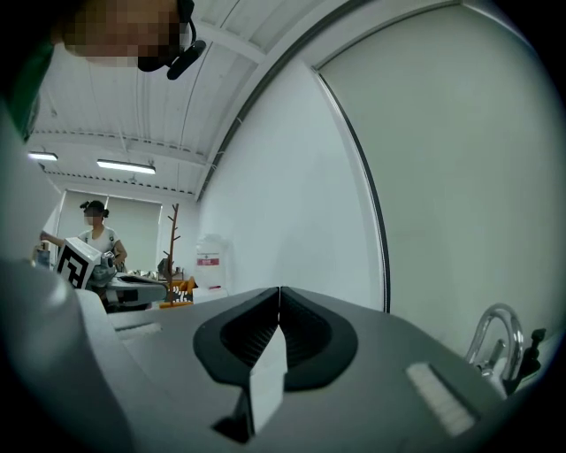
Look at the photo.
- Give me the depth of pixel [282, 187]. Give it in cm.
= 62.2
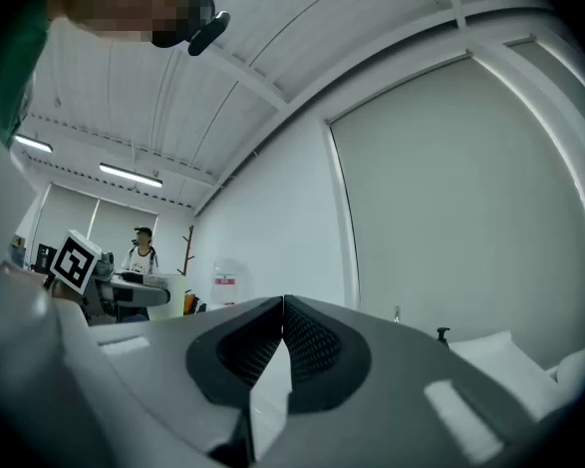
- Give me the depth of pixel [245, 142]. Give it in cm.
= 173.7
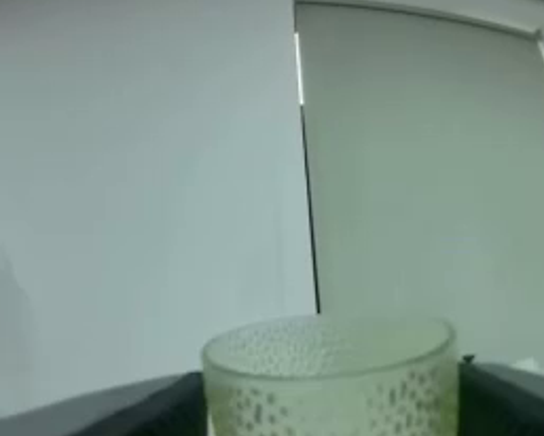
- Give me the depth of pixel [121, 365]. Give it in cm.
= 83.4
